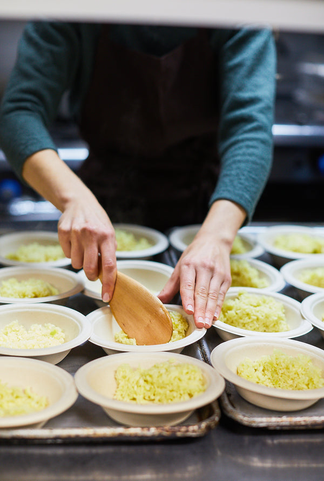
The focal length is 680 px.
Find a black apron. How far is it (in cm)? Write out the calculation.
Pixel: (152, 133)
Edges: (150, 225), (152, 55)
Apparent size = √((152 − 150)² + (225 − 55)²) = 170 px
Real size ≈ 30.3 cm
Distance from the camera = focal length × real size ÷ apparent size = 680 × 30.3 ÷ 170 = 121.2 cm
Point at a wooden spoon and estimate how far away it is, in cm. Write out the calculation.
Pixel: (140, 312)
Edges: (100, 271), (164, 342)
Apparent size = √((164 − 100)² + (342 − 271)²) = 96 px
Real size ≈ 12.8 cm
Distance from the camera = focal length × real size ÷ apparent size = 680 × 12.8 ÷ 96 = 90.7 cm
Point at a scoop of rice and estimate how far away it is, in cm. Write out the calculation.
Pixel: (159, 382)
Edges: (117, 385), (206, 381)
Apparent size = √((206 − 117)² + (385 − 381)²) = 89 px
Real size ≈ 10.2 cm
Distance from the camera = focal length × real size ÷ apparent size = 680 × 10.2 ÷ 89 = 77.9 cm
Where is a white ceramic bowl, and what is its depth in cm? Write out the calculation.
Pixel: (147, 413)
Edges: (75, 382), (219, 394)
Apparent size = √((219 − 75)² + (394 − 382)²) = 144 px
Real size ≈ 16.0 cm
Distance from the camera = focal length × real size ÷ apparent size = 680 × 16.0 ÷ 144 = 75.6 cm
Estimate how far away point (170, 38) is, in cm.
112.9
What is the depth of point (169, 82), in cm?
115.9
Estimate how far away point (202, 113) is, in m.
1.201
